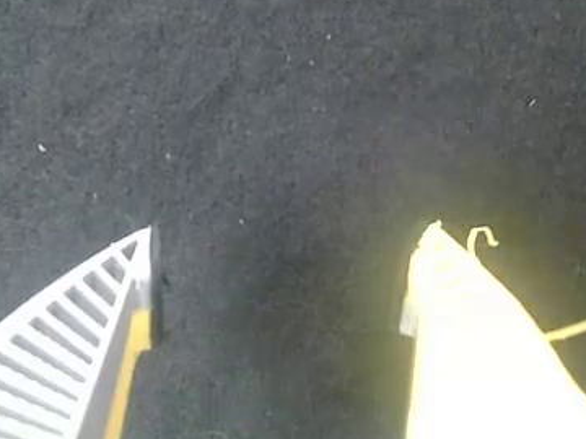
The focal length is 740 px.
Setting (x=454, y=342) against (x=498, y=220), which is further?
(x=498, y=220)

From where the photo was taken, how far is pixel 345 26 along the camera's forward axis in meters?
0.166

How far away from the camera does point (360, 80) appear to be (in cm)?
16.7

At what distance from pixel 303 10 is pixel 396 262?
6.0cm

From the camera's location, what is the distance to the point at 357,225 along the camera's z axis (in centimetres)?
16.6

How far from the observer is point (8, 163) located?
6.19 inches

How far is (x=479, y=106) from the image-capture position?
0.170m

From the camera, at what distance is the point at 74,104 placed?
6.25 inches

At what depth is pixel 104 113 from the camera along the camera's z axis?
0.523ft

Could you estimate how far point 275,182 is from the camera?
16.4 centimetres

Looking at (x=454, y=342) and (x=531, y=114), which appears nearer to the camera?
(x=454, y=342)

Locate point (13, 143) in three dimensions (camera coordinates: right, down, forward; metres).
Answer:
(-0.061, -0.016, 0.157)

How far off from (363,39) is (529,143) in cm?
4.4

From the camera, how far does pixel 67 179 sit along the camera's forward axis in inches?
6.24

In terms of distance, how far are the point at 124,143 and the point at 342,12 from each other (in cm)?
5.8

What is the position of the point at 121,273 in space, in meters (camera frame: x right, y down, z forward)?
(-0.028, 0.009, 0.119)

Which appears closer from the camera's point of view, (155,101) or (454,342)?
(454,342)

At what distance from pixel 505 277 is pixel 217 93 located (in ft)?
0.248

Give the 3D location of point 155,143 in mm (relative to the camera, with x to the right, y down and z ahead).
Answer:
(-30, -17, 161)

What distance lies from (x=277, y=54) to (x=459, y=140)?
45mm
